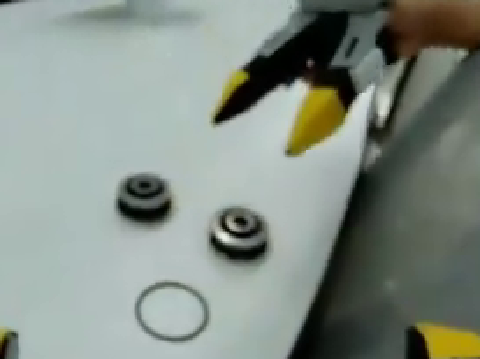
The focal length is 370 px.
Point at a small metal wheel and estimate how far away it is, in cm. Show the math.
Pixel: (238, 233)
Endpoints: (211, 227), (268, 239)
Apparent size = √((268 − 211)² + (239 − 227)²) = 58 px
True size ≈ 4.1 cm
Distance from the camera = focal length × true size ÷ apparent size = 370 × 4.1 ÷ 58 = 26.2 cm
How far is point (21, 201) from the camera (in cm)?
28.4
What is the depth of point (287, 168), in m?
0.365
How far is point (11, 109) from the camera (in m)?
0.422
